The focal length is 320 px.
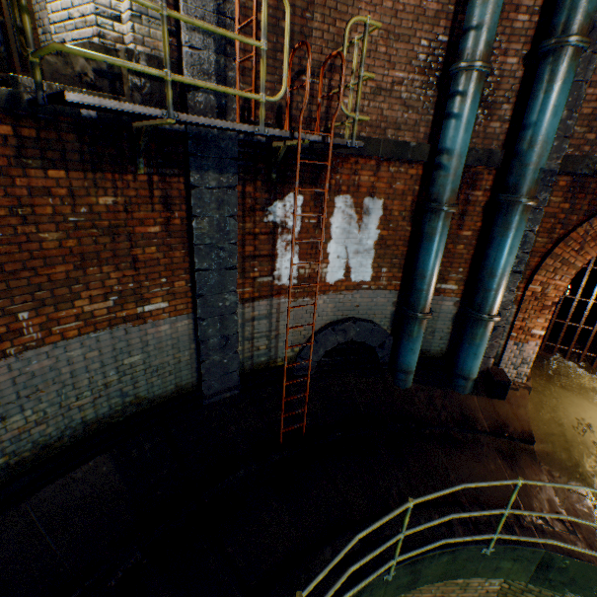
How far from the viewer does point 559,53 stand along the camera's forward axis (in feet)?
14.6

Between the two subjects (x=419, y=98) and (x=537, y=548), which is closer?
(x=537, y=548)

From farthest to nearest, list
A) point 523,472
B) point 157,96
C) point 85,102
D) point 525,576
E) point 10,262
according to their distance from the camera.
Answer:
point 523,472 → point 525,576 → point 157,96 → point 10,262 → point 85,102

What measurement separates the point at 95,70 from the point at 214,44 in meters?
1.38

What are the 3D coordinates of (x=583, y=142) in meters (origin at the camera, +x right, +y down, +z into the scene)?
(4.80, -2.62, 5.20)

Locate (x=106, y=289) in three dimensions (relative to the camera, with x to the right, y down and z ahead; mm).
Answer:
(-2441, -113, 4069)

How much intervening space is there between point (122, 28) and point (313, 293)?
4404 mm

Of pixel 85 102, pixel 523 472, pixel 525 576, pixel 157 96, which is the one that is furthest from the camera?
pixel 523 472

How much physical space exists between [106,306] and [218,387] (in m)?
2.31

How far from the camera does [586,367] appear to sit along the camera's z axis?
847cm

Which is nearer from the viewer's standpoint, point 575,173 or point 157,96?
point 157,96

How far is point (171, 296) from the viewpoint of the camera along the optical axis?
185 inches

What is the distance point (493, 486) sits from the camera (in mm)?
4871

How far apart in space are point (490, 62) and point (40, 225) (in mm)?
6219

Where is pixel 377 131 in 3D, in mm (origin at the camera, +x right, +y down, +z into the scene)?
(1323, -2781, 5225)

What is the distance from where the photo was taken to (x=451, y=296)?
6491 millimetres

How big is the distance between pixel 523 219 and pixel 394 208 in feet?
7.01

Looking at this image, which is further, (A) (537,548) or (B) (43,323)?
(A) (537,548)

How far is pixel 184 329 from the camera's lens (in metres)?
5.01

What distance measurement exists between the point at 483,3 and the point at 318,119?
116 inches

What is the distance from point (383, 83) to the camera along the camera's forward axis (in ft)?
16.3

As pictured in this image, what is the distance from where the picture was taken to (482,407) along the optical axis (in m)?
6.36

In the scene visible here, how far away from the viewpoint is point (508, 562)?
166 inches
